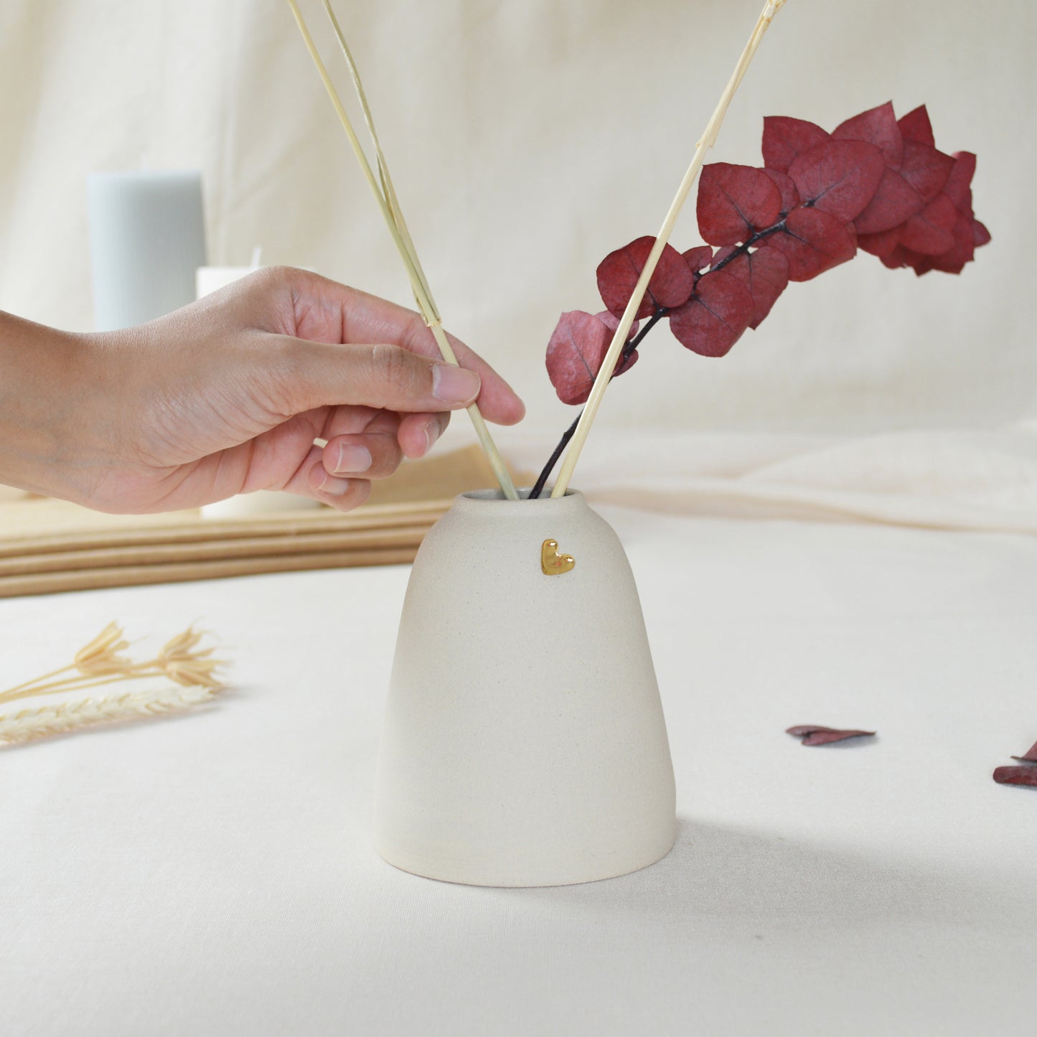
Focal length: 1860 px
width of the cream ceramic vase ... 7.5 centimetres
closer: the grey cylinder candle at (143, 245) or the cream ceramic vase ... The cream ceramic vase
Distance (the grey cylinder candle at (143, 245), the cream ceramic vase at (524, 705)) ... 64.4 centimetres
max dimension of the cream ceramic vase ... 10.6 centimetres
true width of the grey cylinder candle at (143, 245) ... 6.6 centimetres
